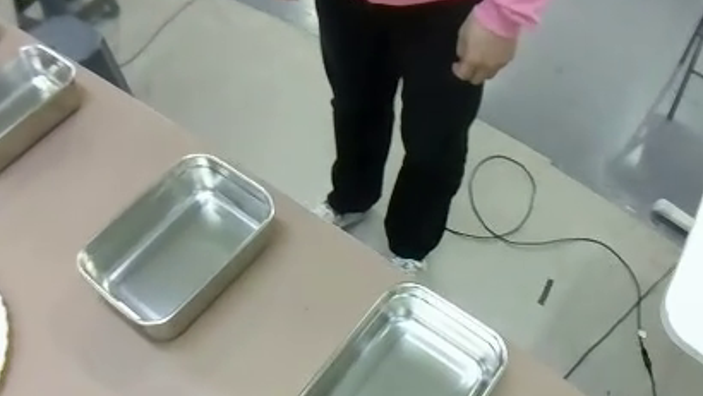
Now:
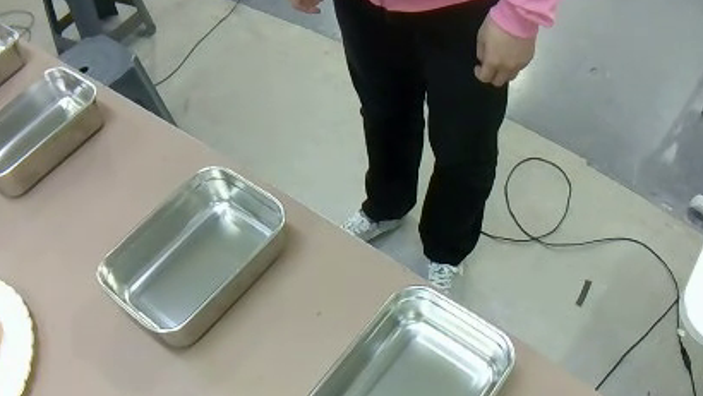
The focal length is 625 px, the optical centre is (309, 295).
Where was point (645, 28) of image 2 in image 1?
[613, 31]
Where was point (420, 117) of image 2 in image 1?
[392, 111]
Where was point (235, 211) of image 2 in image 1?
[218, 200]
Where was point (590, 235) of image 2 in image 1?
[553, 235]
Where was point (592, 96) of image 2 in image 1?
[558, 97]
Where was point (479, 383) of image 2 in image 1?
[468, 382]
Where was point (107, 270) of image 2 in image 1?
[87, 257]
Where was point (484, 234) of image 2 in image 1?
[448, 230]
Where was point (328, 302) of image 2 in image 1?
[316, 297]
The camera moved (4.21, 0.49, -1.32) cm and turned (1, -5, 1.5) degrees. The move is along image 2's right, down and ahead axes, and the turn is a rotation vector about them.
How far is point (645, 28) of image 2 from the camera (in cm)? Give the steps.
In image 1: (613, 31)
Lens distortion: too large to triangulate
Depth ≈ 195.8 cm
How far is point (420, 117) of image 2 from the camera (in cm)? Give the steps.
In image 1: (392, 111)
Lens distortion: small
Corrected for the turn = (392, 111) rotated by (-1, 5, -1.5) degrees = (443, 117)
Parallax in x = 443 - 420 = 23 px
Pixels from centre = 443 - 309 = 134 px
Depth = (focal length · move right - pixels from centre · move ahead) / parallax = (625 · 4.21 - 134 · (-1.32)) / 23 = (2631.25 - (-176.88)) / 23 = 2808.13 / 23 = 122.1 cm
